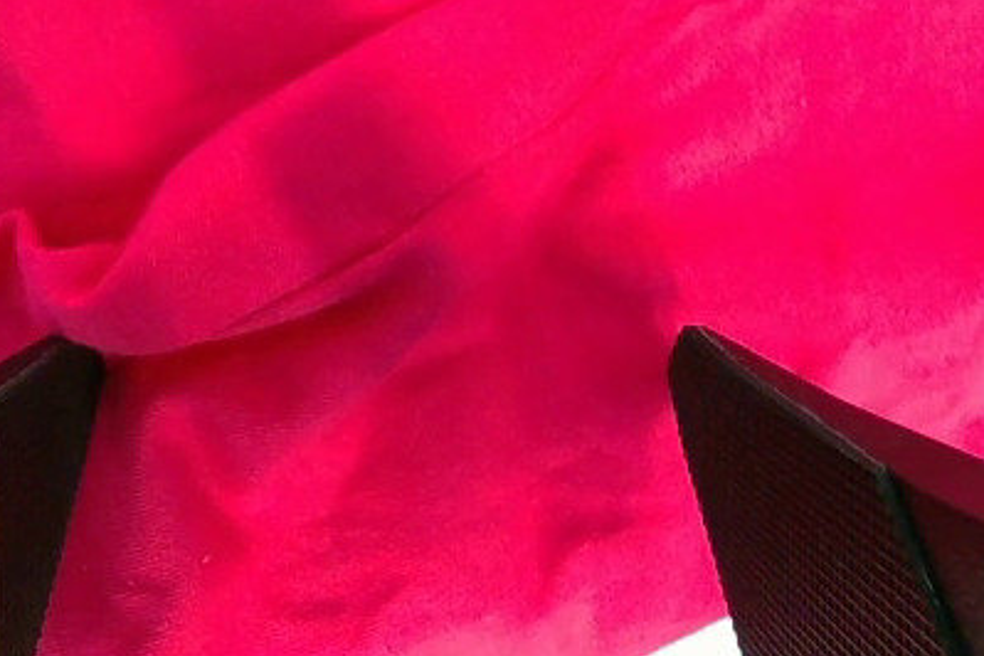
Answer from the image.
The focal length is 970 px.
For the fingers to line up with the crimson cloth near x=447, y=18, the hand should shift 1 centimeter right.
